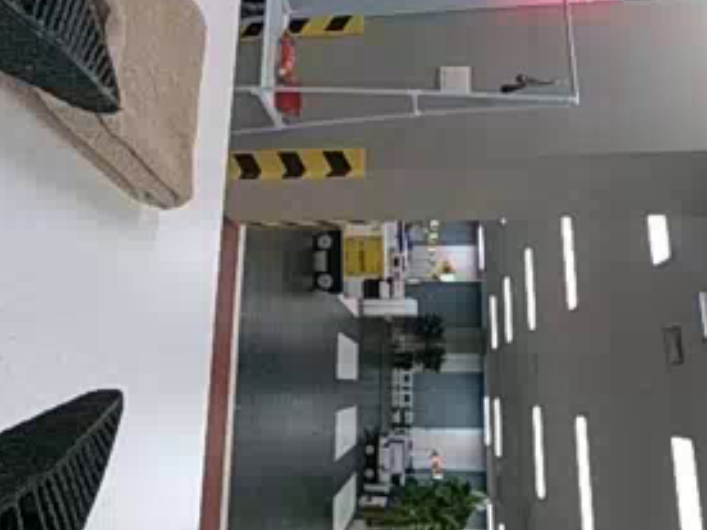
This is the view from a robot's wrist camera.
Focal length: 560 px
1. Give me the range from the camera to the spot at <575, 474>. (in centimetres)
621.7 cm.
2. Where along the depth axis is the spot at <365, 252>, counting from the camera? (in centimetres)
518.6 cm.
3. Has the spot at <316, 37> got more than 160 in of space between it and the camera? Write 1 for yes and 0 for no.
0
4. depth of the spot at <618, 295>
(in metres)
4.870 m.
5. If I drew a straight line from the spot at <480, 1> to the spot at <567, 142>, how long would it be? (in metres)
0.736 m.
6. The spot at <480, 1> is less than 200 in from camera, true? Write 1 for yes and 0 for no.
1
